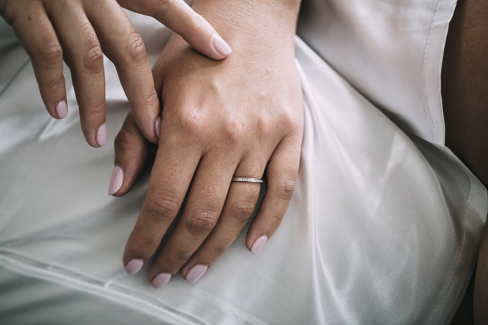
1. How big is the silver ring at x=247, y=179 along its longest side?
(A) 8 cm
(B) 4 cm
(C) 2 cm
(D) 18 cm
(C)
